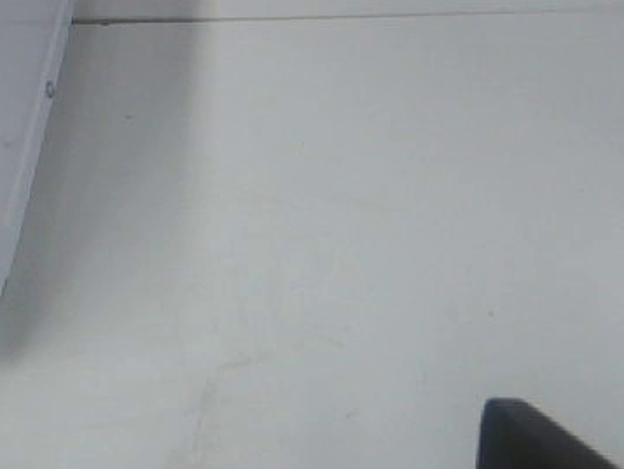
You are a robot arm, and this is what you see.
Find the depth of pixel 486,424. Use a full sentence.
The distance from the camera to pixel 486,424 is 12.2 centimeters.
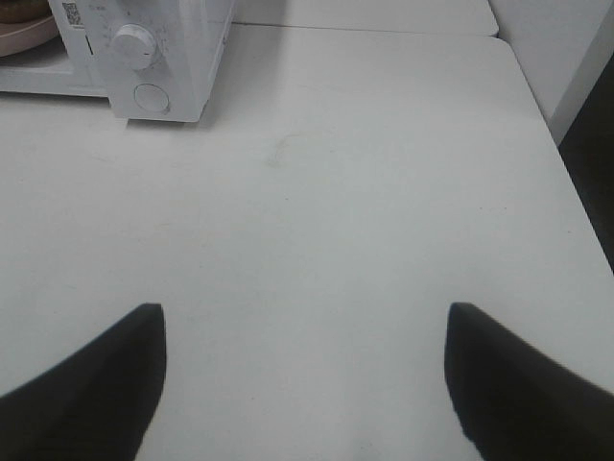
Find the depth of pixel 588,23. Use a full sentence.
The distance from the camera to pixel 588,23 is 50.5 centimeters.
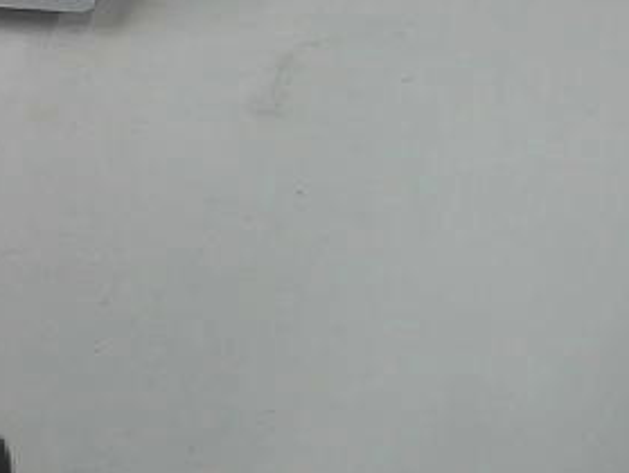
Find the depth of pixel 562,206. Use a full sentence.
The distance from the camera to pixel 562,206 is 47.2 centimeters.
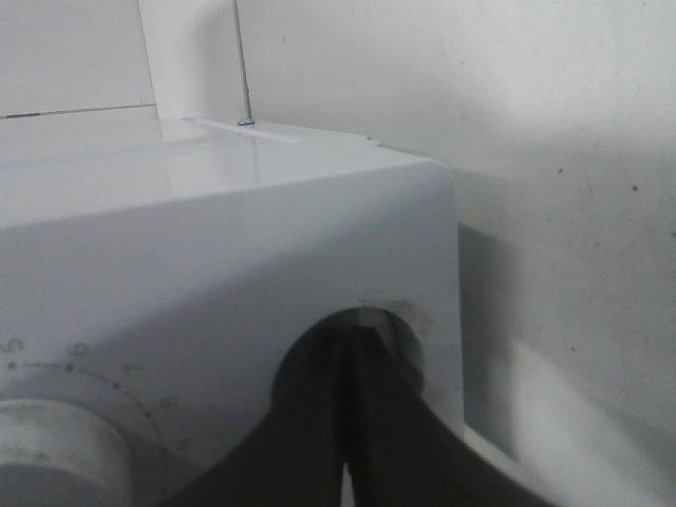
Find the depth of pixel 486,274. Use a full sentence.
The distance from the camera to pixel 486,274 is 13.7 centimeters.
